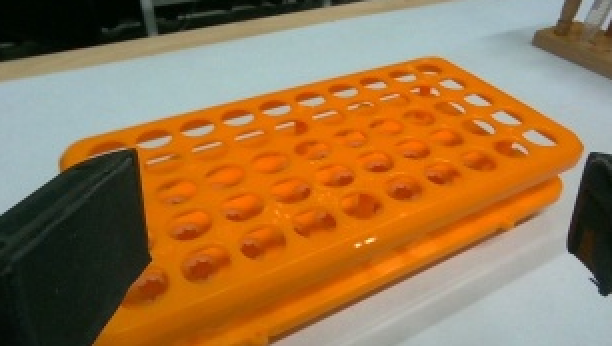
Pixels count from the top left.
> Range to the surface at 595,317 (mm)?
Roughly 198 mm.
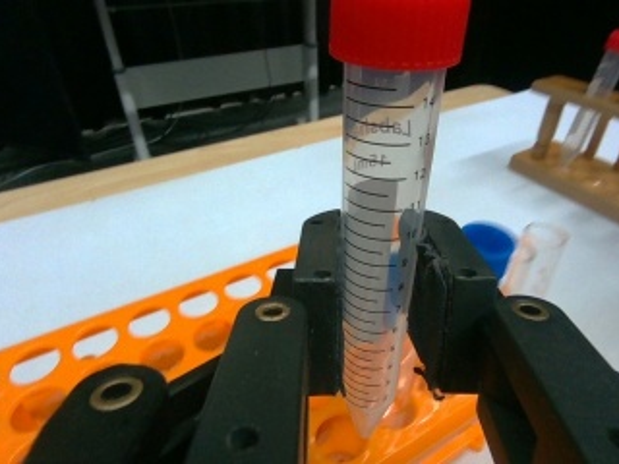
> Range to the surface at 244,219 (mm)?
Roughly 341 mm.
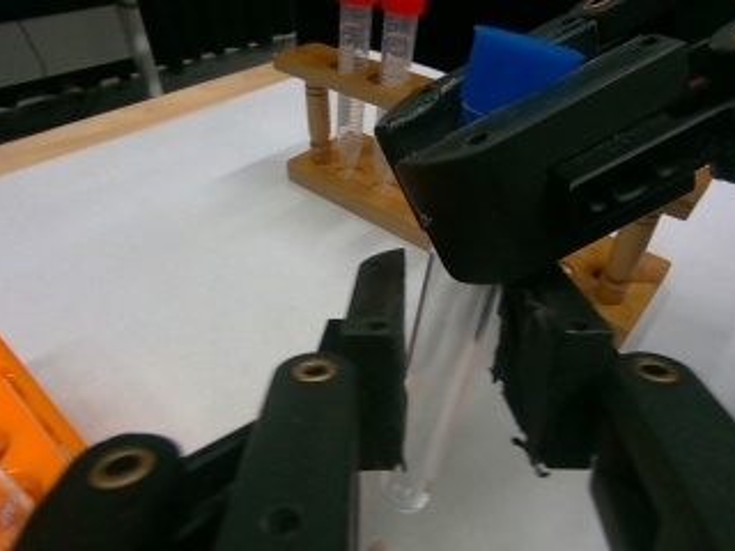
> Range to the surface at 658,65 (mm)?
Roughly 66 mm.
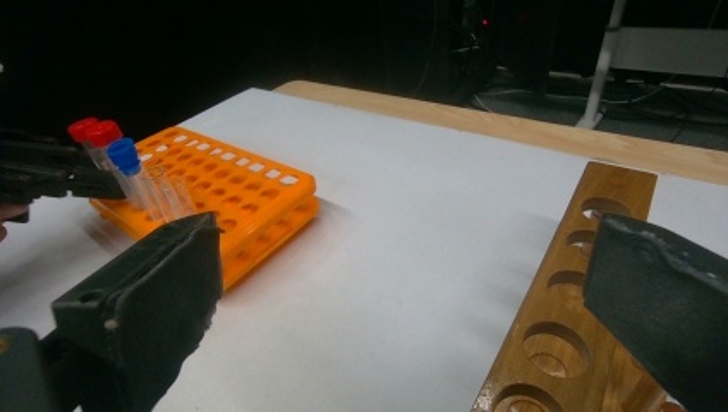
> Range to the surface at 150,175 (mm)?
Roughly 253 mm.
